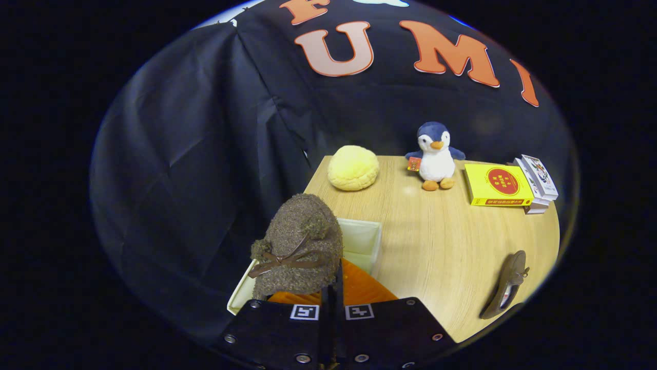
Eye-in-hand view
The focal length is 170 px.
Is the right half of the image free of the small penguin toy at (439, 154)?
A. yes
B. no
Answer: B. no
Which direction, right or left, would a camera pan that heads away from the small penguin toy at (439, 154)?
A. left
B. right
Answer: A. left
